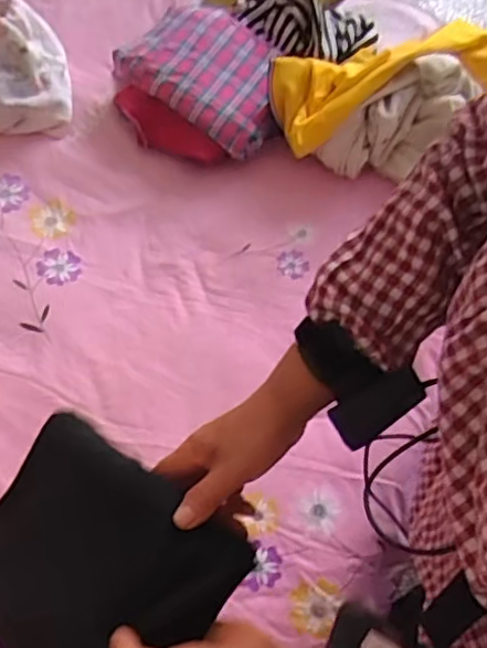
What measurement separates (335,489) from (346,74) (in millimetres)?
567

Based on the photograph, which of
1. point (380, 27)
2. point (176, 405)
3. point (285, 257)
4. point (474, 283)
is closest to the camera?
point (474, 283)

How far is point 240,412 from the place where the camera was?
48.8cm

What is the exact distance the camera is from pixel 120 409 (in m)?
0.84

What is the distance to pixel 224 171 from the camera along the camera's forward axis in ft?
3.21

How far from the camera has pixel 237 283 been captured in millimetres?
932

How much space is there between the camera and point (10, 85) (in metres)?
0.96

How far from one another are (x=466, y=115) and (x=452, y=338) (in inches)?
6.58

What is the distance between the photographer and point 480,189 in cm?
42.8

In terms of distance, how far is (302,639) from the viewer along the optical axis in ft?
2.42

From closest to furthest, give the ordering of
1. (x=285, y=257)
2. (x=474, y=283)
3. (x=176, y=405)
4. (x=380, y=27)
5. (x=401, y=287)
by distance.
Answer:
(x=474, y=283)
(x=401, y=287)
(x=176, y=405)
(x=285, y=257)
(x=380, y=27)

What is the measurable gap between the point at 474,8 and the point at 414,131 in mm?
1097

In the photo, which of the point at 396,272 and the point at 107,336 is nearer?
the point at 396,272

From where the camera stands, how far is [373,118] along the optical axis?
943 millimetres

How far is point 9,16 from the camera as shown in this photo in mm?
977

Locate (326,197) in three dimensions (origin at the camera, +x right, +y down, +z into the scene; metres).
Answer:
(0.118, -0.181, 0.973)

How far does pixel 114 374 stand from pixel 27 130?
0.42 meters

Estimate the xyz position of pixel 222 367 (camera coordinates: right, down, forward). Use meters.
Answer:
(-0.028, 0.058, 0.883)

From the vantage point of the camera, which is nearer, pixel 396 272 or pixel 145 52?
pixel 396 272

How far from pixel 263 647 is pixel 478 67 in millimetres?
876

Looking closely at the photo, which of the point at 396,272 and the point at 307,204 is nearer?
the point at 396,272

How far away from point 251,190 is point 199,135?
109mm

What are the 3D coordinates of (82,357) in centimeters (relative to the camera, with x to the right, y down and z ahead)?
(-21.1, 4.4, 86.0)
